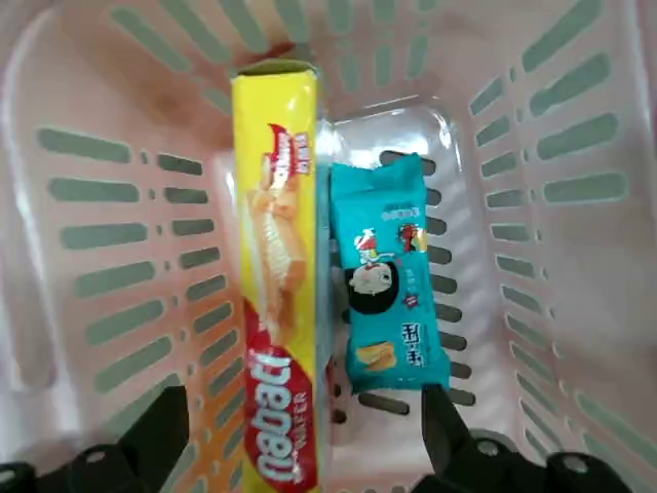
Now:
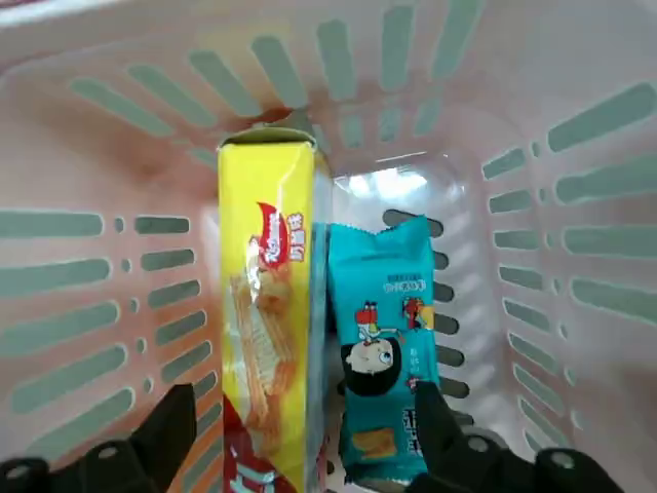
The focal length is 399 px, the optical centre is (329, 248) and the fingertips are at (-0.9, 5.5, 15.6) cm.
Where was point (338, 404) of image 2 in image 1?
[343, 330]
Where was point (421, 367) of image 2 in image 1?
[417, 285]
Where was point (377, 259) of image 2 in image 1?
[375, 191]
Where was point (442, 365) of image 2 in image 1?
[437, 292]
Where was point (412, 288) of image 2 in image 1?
[407, 215]
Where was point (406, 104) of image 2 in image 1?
[399, 41]
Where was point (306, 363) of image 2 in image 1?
[314, 263]
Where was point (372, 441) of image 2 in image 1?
[374, 354]
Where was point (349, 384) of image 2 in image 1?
[352, 304]
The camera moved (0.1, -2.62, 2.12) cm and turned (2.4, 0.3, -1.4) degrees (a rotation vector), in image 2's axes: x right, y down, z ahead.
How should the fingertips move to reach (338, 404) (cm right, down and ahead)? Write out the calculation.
Match in image 1: (343, 330)
Lens distortion: small
Corrected for the turn = (343, 330) rotated by (-2.4, -0.3, 1.4) degrees = (339, 348)
Shift in y = 348 - 404 = -56 px
Pixels from centre = 348 - 248 = 100 px
Depth = (focal length · move down - pixels from centre · move ahead) / shift = (399 · (-2.62) - 100 · 2.12) / (-56) = (-1045.38 - 212) / (-56) = -1257.38 / (-56) = 22.5 cm
Right of the camera = (x - centre x) · depth / focal length = (338 - 329) · 22.5 / 399 = 0.5 cm
Down from the camera = (y - centre y) · depth / focal length = (404 - 248) · 22.5 / 399 = 8.8 cm
From the fingertips = (right, down, depth) - fingertips = (0.5, 8.8, 22.5) - (-0.9, 5.5, 15.6) = (1.4, 3.3, 6.9) cm
Is that point where the fingertips would close? no
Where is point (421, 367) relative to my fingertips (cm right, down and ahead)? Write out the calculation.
Match in image 1: (417, 285)
Lens distortion: small
Corrected for the turn = (417, 285) rotated by (-2.4, -0.3, 1.4) degrees = (414, 304)
Shift in y = 304 - 367 = -63 px
Pixels from centre = 304 - 248 = 56 px
Depth = (focal length · move down - pixels from centre · move ahead) / shift = (399 · (-2.62) - 56 · 2.12) / (-63) = (-1045.38 - 118.72) / (-63) = -1164.1 / (-63) = 18.5 cm
Right of the camera = (x - centre x) · depth / focal length = (421 - 329) · 18.5 / 399 = 4.3 cm
Down from the camera = (y - centre y) · depth / focal length = (367 - 248) · 18.5 / 399 = 5.5 cm
From the fingertips = (right, down, depth) - fingertips = (4.3, 5.5, 18.5) - (-0.9, 5.5, 15.6) = (5.2, 0.0, 2.9) cm
Is that point where the fingertips would close? no
